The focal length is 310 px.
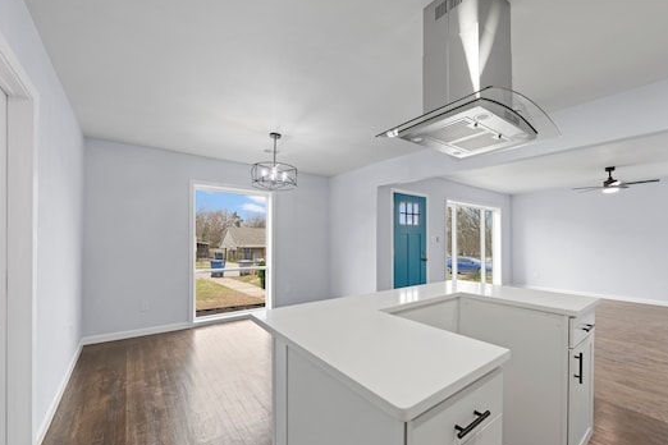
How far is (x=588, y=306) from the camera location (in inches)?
63.7

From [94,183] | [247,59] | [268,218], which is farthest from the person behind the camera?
[268,218]

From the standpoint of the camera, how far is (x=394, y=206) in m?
5.19

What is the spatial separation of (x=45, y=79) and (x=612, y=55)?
146 inches

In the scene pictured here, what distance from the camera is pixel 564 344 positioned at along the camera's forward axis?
1.53 m

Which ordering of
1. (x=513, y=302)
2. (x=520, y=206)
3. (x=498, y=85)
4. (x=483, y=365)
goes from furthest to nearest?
1. (x=520, y=206)
2. (x=513, y=302)
3. (x=498, y=85)
4. (x=483, y=365)

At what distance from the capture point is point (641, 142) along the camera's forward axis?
3424 millimetres

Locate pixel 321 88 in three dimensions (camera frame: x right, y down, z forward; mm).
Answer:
(-86, -1079, 2577)

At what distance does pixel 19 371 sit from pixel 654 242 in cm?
868

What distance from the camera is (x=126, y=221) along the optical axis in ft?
13.4

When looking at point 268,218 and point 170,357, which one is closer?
point 170,357

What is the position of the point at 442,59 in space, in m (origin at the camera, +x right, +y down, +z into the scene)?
(0.55, -0.81, 1.56)

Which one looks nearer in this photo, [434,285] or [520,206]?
[434,285]

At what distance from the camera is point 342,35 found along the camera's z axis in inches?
75.2

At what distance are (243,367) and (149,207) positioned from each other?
2530mm

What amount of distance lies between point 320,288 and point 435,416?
16.4 ft

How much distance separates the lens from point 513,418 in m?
1.73

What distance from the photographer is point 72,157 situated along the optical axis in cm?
310

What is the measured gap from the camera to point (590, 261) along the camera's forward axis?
20.8 ft

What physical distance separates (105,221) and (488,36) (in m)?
4.39

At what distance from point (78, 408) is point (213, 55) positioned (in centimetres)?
274

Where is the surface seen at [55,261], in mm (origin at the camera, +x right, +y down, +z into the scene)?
(-2077, 302, 2435)

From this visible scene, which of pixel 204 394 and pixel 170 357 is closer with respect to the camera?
pixel 204 394
